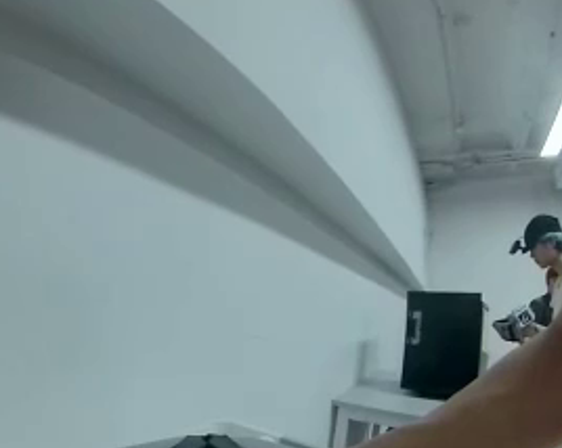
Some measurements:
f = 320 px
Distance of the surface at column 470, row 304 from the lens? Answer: 1387 millimeters
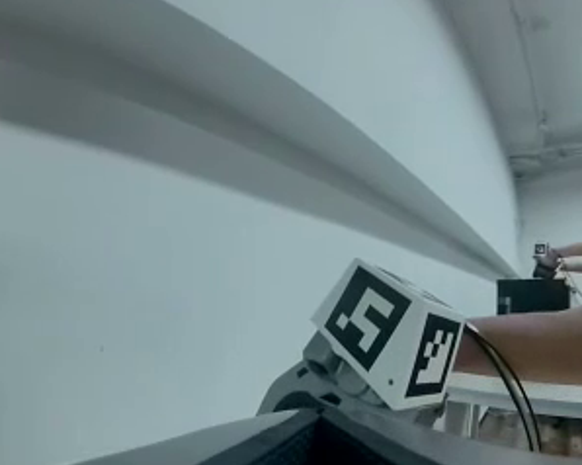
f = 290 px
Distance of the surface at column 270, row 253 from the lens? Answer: 633 millimeters
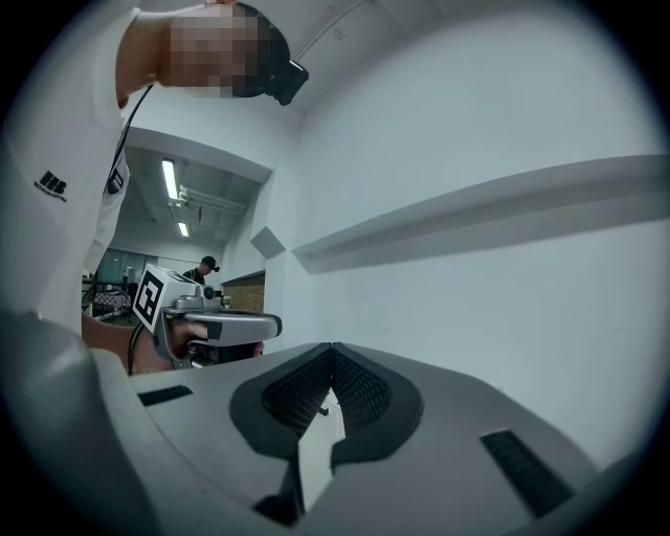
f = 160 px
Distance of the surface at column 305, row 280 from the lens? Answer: 1106 millimeters
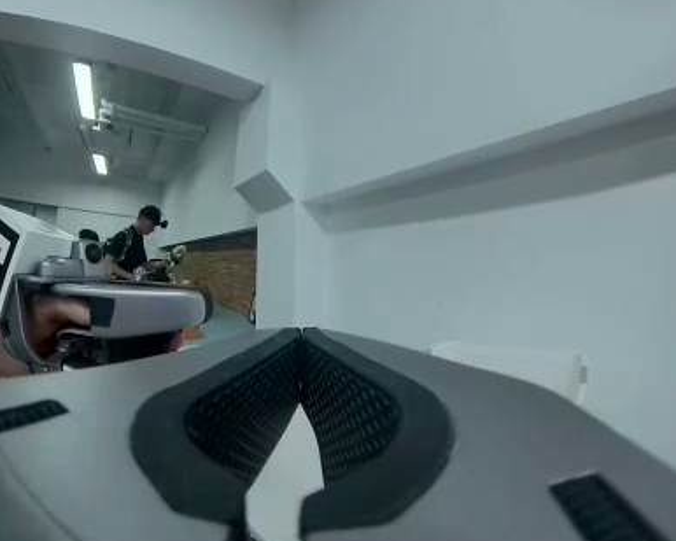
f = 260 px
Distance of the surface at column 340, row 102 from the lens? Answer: 993 millimeters
